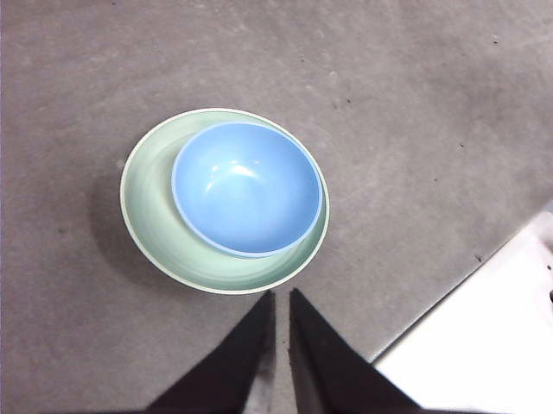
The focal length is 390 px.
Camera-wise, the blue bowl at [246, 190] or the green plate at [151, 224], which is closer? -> green plate
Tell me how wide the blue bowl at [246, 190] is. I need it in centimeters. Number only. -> 13.5
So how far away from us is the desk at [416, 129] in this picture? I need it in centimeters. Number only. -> 51.8
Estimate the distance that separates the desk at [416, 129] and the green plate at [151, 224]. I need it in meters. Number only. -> 0.361
